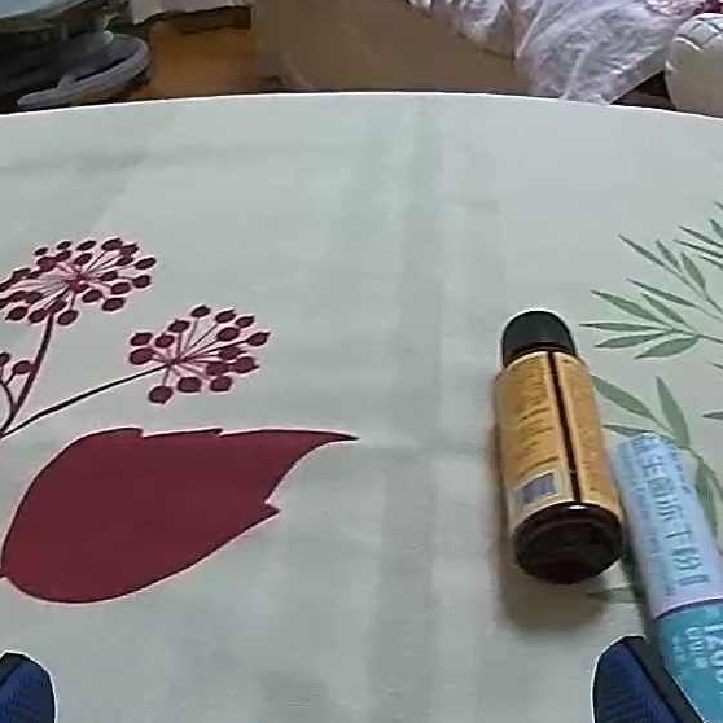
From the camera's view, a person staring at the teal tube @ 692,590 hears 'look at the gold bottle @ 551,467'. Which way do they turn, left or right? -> Left.
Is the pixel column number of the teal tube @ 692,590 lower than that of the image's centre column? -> No.
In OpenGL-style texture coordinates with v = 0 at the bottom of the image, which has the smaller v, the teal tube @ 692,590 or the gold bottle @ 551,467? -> The teal tube.
